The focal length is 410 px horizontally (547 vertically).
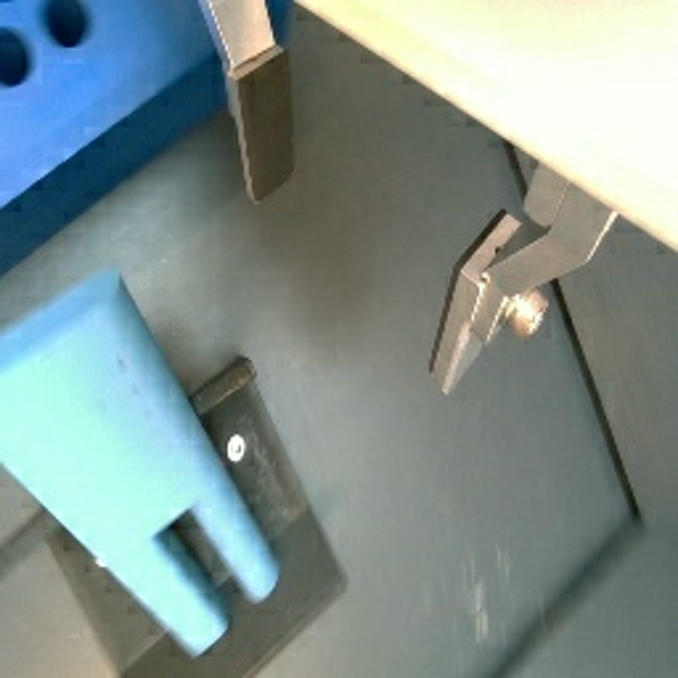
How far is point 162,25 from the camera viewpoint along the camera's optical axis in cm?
18.2

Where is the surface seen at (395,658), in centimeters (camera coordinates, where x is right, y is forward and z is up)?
(4.1, 25.9, -15.2)

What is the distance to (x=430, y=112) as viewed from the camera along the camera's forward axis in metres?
0.270

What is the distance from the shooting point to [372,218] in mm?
259

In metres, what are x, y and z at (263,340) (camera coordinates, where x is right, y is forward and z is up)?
(-0.039, 0.241, -0.001)

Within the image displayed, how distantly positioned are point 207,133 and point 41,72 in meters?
0.082

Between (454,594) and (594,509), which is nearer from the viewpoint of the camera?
(454,594)

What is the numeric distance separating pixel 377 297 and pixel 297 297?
0.050 m

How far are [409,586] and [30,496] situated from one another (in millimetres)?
219

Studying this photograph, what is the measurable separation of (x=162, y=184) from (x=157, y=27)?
0.206 ft

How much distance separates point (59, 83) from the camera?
0.562 feet

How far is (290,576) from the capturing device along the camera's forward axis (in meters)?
0.221

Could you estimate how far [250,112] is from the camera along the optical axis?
5.12 inches

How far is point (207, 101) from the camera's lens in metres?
0.221

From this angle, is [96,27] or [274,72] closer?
[274,72]

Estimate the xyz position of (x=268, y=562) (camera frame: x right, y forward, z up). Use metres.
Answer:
(-0.032, 0.211, -0.086)

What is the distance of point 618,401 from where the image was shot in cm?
28.7

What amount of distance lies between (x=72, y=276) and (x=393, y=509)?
209 mm

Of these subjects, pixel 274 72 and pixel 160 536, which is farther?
pixel 160 536

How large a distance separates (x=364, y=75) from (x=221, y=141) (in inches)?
3.75

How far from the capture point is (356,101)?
0.257 metres

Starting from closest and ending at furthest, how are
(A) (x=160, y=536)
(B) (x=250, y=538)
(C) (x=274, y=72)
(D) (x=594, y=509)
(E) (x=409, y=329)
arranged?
(C) (x=274, y=72), (A) (x=160, y=536), (B) (x=250, y=538), (E) (x=409, y=329), (D) (x=594, y=509)

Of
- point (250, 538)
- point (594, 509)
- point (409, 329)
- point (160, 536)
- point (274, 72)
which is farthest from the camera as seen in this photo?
point (594, 509)
